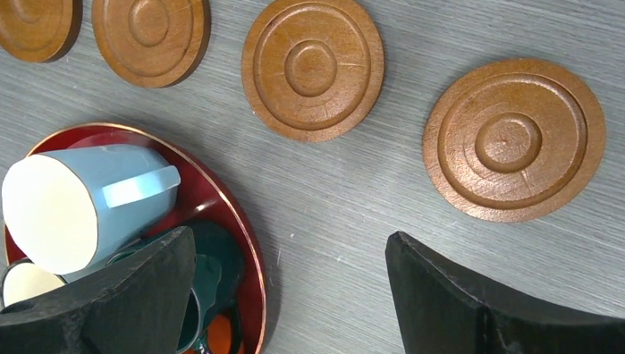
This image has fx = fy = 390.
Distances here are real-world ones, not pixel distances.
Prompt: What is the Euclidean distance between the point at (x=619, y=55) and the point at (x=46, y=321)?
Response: 31.3 centimeters

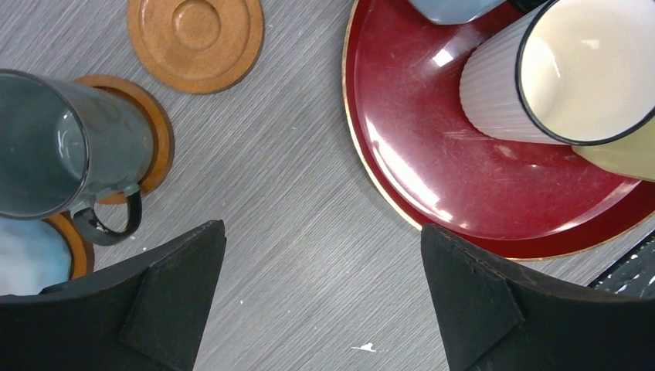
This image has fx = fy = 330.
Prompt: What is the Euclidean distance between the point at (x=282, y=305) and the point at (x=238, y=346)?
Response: 6.2 centimeters

